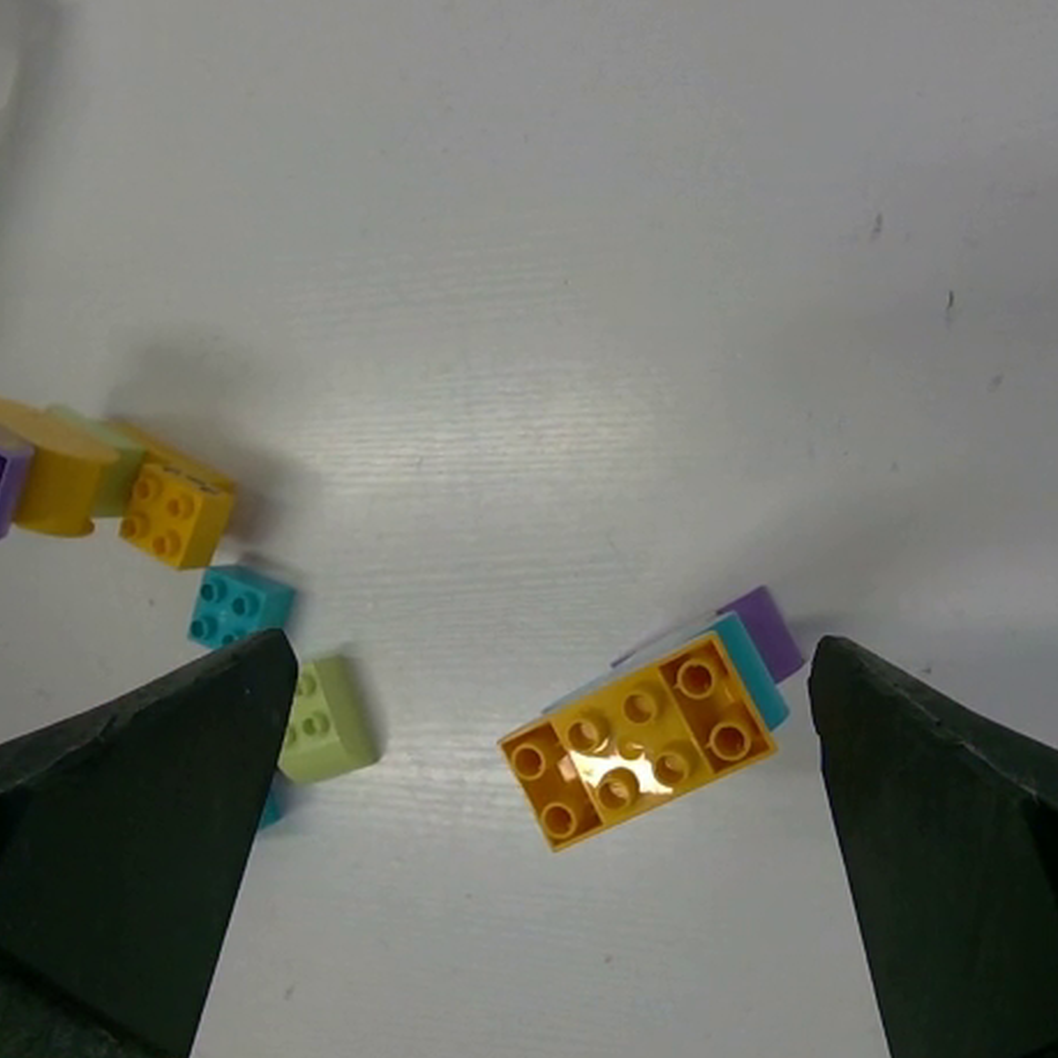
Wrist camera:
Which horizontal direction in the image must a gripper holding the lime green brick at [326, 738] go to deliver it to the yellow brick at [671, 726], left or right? Right.
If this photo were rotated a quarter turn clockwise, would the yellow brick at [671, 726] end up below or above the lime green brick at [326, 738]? Below.
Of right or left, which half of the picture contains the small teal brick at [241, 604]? Left.
